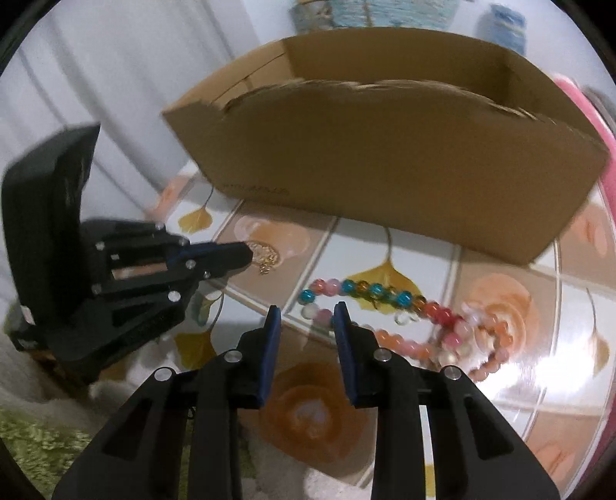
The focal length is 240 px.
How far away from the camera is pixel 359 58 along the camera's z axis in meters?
0.22

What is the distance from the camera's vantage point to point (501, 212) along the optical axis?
0.10 meters

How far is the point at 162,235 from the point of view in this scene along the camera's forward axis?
5.77 inches

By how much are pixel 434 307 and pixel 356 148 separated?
0.332 feet

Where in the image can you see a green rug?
(39,454)

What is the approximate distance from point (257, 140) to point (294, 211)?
7.4 cm

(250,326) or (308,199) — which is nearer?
(250,326)

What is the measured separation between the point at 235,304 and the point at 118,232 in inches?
4.07

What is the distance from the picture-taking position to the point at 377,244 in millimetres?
163

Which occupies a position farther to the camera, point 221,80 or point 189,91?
point 221,80

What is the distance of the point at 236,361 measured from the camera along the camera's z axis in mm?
70

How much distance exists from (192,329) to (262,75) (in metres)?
0.28

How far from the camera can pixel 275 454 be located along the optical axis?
107 mm

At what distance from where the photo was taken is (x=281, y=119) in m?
0.11

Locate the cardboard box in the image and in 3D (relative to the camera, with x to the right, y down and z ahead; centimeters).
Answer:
[385, 154], at (4.1, -5.1, 10.9)

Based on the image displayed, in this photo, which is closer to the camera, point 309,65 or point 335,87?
point 335,87

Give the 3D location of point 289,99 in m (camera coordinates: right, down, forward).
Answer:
(-0.008, -0.077, 0.099)

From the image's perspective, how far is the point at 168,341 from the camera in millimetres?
167

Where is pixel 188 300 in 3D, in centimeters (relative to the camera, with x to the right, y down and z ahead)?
(-6.7, 2.7, 12.2)
